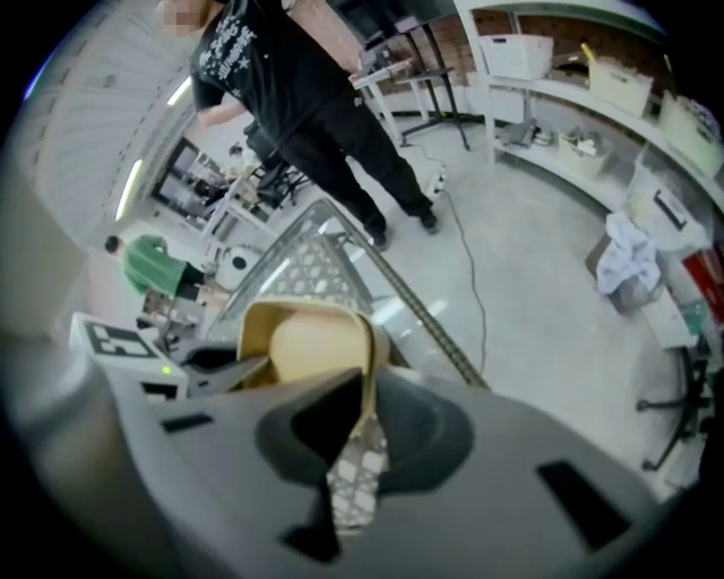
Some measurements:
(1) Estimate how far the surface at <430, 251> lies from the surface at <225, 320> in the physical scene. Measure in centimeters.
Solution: 97.8 cm
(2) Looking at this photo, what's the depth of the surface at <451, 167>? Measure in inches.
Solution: 41.3 in
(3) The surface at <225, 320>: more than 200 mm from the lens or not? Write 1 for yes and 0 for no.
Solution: 1
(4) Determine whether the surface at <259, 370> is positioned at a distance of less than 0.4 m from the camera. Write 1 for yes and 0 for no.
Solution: 1
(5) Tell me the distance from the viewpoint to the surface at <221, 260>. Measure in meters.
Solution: 3.272 m
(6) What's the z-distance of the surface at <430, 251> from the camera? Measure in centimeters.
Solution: 92.2 cm
